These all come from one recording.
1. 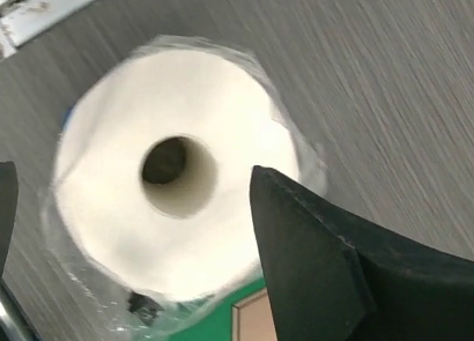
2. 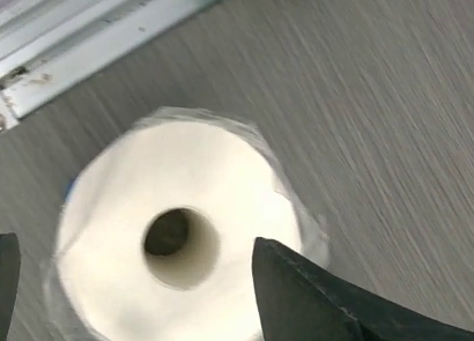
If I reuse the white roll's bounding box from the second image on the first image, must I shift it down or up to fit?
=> up
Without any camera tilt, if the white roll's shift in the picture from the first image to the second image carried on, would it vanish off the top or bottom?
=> bottom
